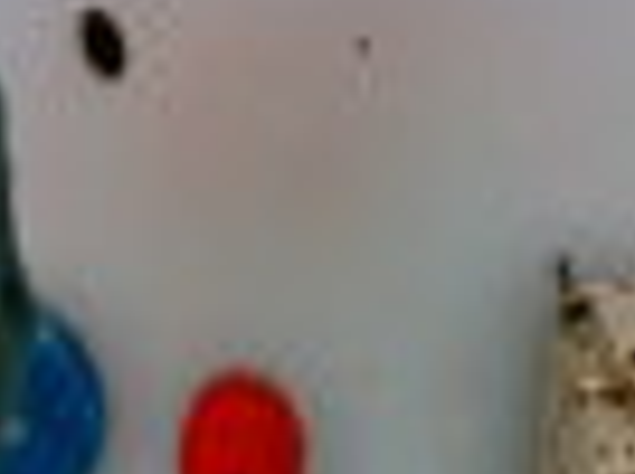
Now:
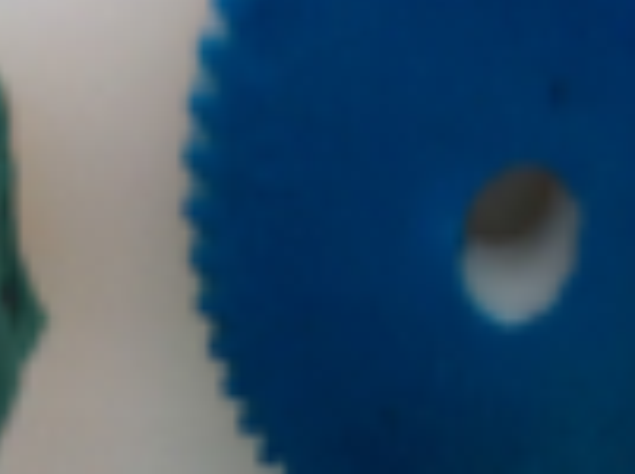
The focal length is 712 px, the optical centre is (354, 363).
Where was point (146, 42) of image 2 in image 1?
out of view
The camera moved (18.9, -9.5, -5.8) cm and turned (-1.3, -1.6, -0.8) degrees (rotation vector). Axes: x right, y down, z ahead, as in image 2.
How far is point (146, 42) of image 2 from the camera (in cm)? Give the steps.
Match in image 1: out of view, so can't triangulate
Depth ≈ 25.4 cm
